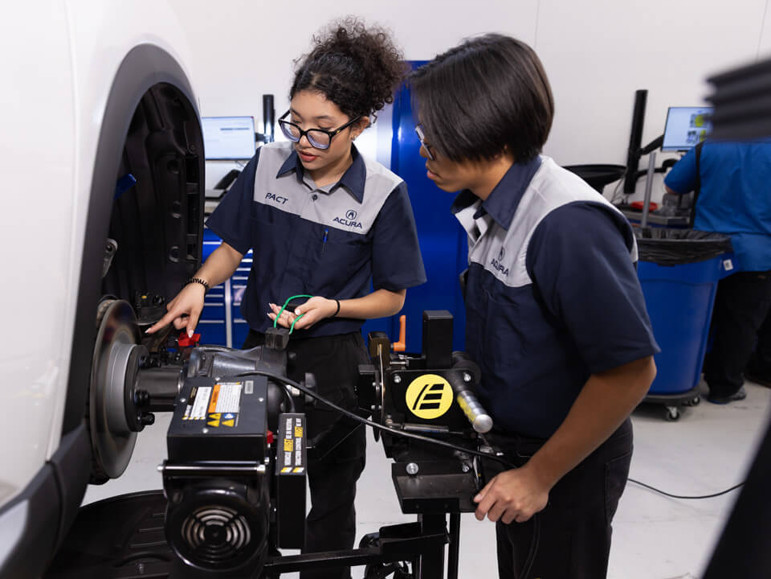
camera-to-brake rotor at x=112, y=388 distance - 4.2 ft.
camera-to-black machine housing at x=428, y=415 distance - 4.2 ft.
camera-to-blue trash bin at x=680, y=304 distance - 10.5 ft.
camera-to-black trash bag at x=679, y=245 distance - 10.4 ft.
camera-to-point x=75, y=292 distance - 3.6 ft.
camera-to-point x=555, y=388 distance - 4.5 ft.
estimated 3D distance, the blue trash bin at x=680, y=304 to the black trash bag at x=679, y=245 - 0.8 ft.
